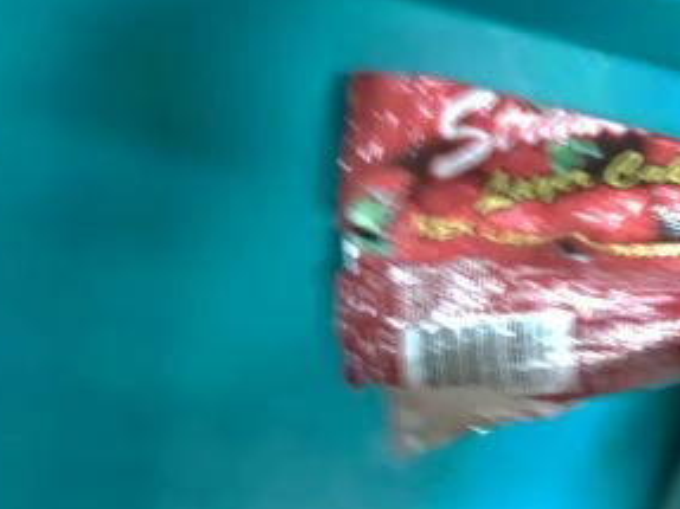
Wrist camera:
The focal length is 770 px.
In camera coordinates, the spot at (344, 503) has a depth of 6 in.
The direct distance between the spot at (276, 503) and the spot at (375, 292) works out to 2 in.
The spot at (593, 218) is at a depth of 5 in.
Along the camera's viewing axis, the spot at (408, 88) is 6 in out.
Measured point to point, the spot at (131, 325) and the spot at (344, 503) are 2 in apart.
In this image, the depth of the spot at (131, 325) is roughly 6 in.
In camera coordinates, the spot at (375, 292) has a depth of 6 in.
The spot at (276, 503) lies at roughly 6 in from the camera.
